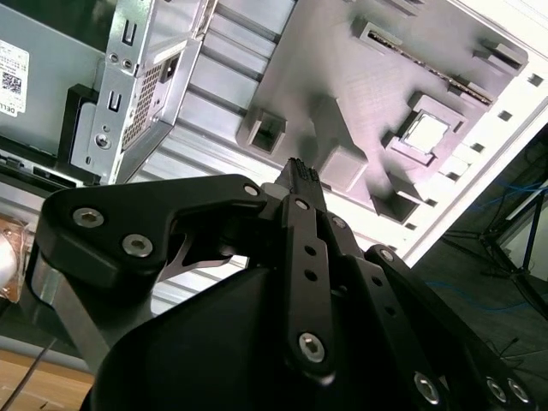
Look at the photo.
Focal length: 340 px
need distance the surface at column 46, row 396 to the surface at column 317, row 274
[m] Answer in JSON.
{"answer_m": 1.132}

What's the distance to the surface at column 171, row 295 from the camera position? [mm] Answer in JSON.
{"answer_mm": 513}

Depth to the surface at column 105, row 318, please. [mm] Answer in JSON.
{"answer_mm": 69}

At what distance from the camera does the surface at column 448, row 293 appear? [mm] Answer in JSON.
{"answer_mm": 1661}

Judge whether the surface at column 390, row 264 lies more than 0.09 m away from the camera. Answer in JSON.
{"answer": true}

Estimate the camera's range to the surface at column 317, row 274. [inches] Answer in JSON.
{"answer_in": 3.4}

